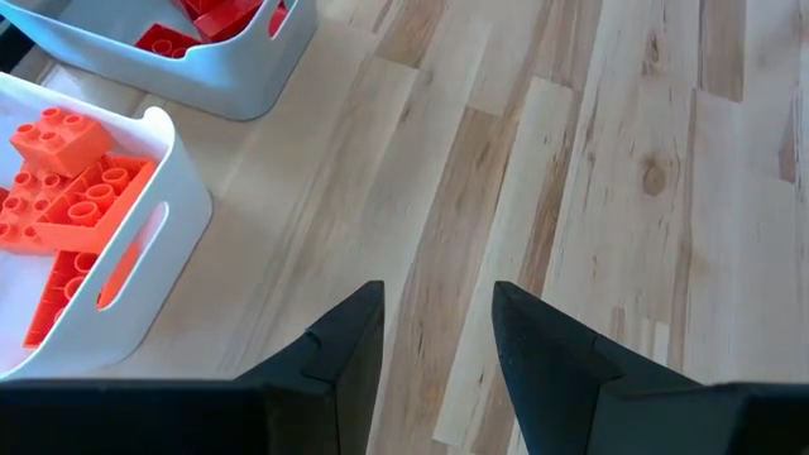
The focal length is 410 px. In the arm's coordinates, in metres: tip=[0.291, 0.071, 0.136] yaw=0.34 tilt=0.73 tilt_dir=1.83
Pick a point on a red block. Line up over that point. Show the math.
Red block: at (164, 42)
Where the gripper would land: (407, 355)
Offset right in the picture ≈ -0.170 m
Offset up in the picture ≈ 0.201 m
Picture right, in the arm's axes = (cos(yaw), sin(yaw)) = (cos(0.34), sin(0.34)) = (0.943, 0.333)
Picture up, in the arm's axes = (-sin(yaw), cos(yaw)) = (-0.333, 0.943)
Move = offset right * picture right + offset up * picture up = -0.170 * (0.943, 0.333) + 0.201 * (-0.333, 0.943) = (-0.227, 0.133) m
Target = tip + move = (0.291, 0.071) + (-0.227, 0.133) = (0.064, 0.204) m
Length of the move = sqrt((-0.227)^2 + 0.133^2) = 0.263 m
Lined up before moving (within 0.02 m)? 0.263 >= 0.02, so no
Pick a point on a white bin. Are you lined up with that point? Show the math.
White bin: at (225, 80)
Where the gripper would land: (407, 355)
Offset right in the picture ≈ -0.114 m
Offset up in the picture ≈ 0.154 m
Picture right, in the arm's axes = (cos(yaw), sin(yaw)) = (cos(0.34), sin(0.34)) = (0.943, 0.333)
Picture up, in the arm's axes = (-sin(yaw), cos(yaw)) = (-0.333, 0.943)
Move = offset right * picture right + offset up * picture up = -0.114 * (0.943, 0.333) + 0.154 * (-0.333, 0.943) = (-0.159, 0.107) m
Target = tip + move = (0.291, 0.071) + (-0.159, 0.107) = (0.132, 0.178) m
Length of the move = sqrt((-0.159)^2 + 0.107^2) = 0.192 m
Lined up (within 0.02 m)? 0.192 >= 0.02, so no
